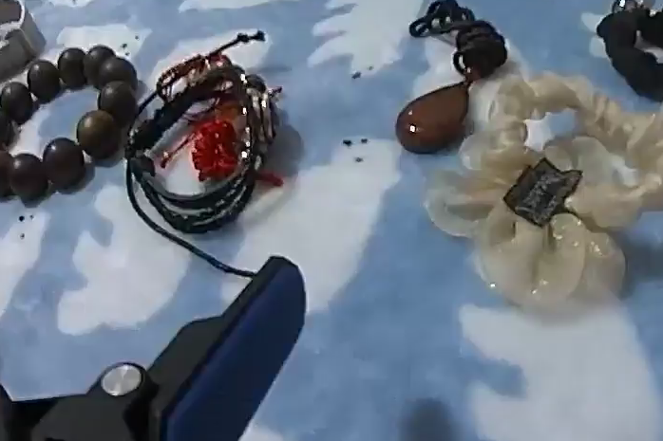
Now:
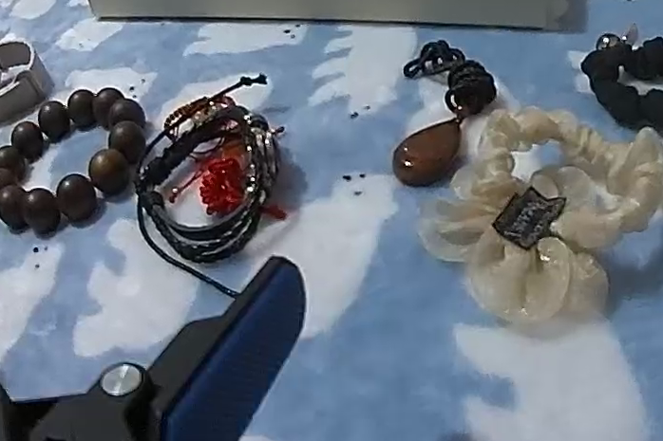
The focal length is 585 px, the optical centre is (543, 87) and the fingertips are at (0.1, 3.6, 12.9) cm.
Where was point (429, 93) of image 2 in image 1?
[436, 54]
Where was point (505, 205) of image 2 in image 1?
[518, 178]
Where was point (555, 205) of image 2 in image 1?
[569, 178]
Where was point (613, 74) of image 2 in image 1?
[630, 39]
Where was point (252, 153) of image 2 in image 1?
[248, 115]
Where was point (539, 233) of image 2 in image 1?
[553, 209]
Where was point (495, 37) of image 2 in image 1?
out of view
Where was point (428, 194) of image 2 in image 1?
[435, 163]
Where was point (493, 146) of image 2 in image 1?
[505, 114]
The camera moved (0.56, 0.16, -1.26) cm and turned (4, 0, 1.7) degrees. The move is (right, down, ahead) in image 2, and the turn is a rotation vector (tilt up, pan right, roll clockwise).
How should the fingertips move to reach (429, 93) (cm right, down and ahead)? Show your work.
Same point in image 1: (436, 54)
Lens distortion: small
Without the rotation = (436, 54) rotated by (-4, 0, -1.7) degrees = (436, 98)
Parallax in x = 436 - 429 = 7 px, too small to triangulate
Depth: about 26.1 cm
Right of the camera = (x - centre x) * depth / focal length = (429 - 543) * 26.1 / 585 = -5.1 cm
Down from the camera = (y - centre y) * depth / focal length = (93 - 87) * 26.1 / 585 = 0.3 cm
From the fingertips = (right, down, depth) - fingertips = (-5.1, 0.3, 26.1) - (0.1, 3.6, 12.9) = (-5.2, -3.3, 13.2) cm
Would closing now pinch that exact spot? no
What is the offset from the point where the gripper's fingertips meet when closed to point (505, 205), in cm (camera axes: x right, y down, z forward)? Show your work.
Same point in image 1: (518, 178)
Lens distortion: small
Without the rotation = (518, 178) rotated by (-4, 0, -1.7) degrees = (521, 221)
Parallax in x = 521 - 505 = 16 px
Pixels from centre = 521 - 543 = -22 px
Depth = (focal length * move right - pixels from centre * move ahead) / parallax = (585 * 0.56 - (-22) * (-1.26)) / 16 = (327.6 - 27.72) / 16 = 299.88 / 16 = 18.7 cm
Right of the camera = (x - centre x) * depth / focal length = (505 - 543) * 18.7 / 585 = -1.2 cm
Down from the camera = (y - centre y) * depth / focal length = (205 - 87) * 18.7 / 585 = 3.8 cm
From the fingertips = (right, down, depth) - fingertips = (-1.2, 3.8, 18.7) - (0.1, 3.6, 12.9) = (-1.3, 0.2, 5.8) cm
Would closing now pinch that exact spot? no
